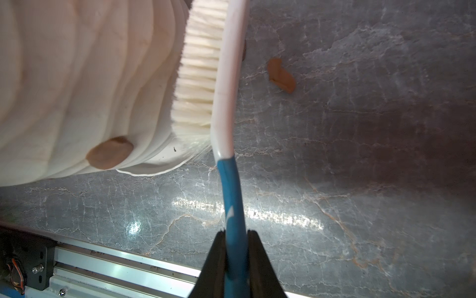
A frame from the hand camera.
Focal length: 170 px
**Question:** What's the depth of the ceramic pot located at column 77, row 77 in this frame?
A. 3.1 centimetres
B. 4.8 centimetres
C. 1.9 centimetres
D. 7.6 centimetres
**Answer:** D

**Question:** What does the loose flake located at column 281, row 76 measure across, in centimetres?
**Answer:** 2.0 centimetres

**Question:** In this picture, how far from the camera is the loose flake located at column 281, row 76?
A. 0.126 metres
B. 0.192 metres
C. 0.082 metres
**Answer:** B

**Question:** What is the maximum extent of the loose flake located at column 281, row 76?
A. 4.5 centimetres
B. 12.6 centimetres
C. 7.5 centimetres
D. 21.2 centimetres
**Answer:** A

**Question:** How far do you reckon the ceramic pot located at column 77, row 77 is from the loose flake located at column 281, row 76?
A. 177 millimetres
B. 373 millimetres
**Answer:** A

